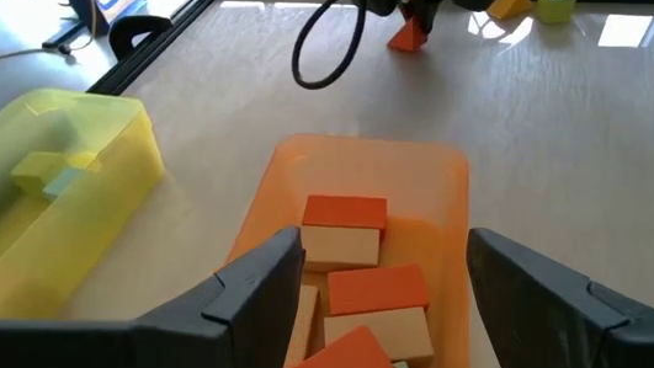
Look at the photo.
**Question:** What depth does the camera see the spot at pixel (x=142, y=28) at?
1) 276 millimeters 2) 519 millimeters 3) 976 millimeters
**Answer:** 2

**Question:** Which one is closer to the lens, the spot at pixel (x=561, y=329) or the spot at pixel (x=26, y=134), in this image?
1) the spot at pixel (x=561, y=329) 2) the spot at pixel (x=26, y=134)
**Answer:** 1

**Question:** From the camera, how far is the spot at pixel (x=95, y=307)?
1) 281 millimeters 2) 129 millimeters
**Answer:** 1

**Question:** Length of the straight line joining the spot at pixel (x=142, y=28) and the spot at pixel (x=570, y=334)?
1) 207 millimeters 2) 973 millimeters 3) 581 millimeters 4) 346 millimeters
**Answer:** 3

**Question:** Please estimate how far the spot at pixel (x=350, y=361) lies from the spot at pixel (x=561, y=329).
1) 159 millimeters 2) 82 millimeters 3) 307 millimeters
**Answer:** 1

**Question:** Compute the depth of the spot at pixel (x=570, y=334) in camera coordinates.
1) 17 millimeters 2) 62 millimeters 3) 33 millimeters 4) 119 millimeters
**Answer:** 2

